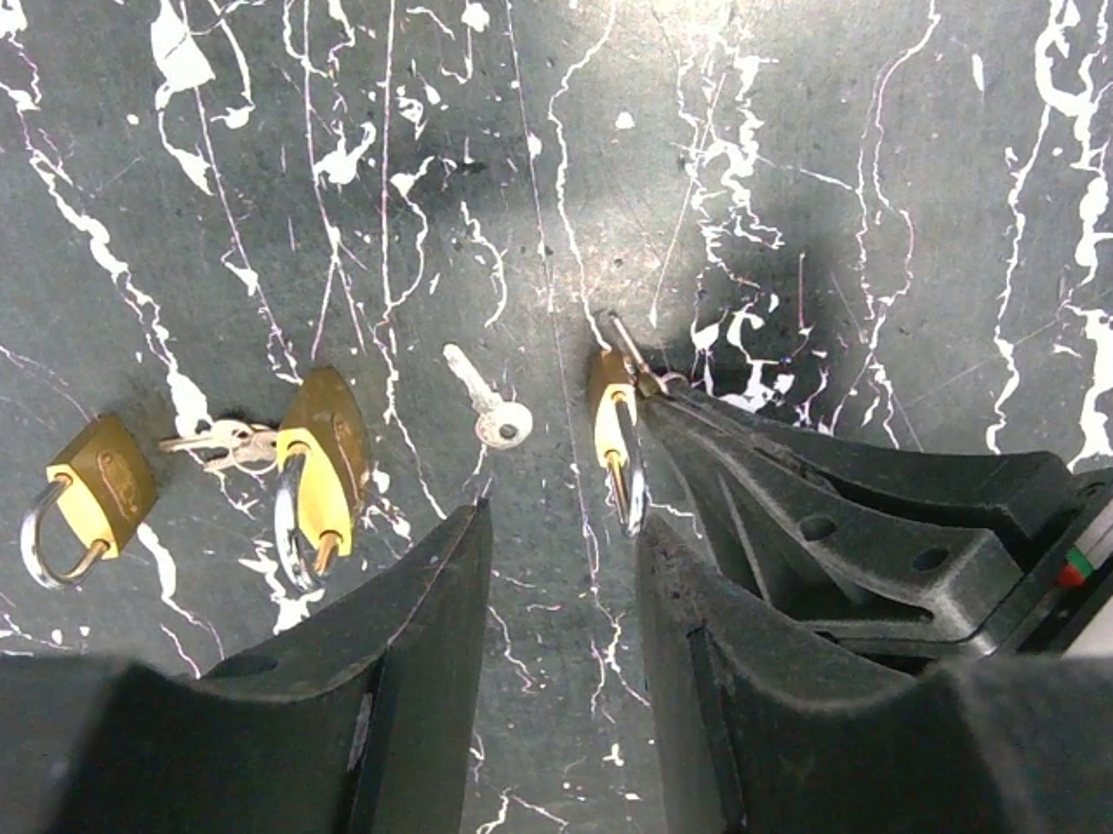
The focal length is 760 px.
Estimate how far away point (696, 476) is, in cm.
24.1
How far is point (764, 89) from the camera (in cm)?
21.2
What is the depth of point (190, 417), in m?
0.253
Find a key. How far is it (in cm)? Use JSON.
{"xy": [505, 417], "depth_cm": 25.9}
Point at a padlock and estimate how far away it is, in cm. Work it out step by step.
Pixel: (99, 478)
Endpoints: (47, 469), (122, 544)
Size in the image = √((122 − 47)² + (544 − 469)²) = 106 px
Physical size ≈ 3.2 cm
Distance from the camera = focal length × physical size / size in the image = 760 × 3.2 / 106 = 22.9 cm
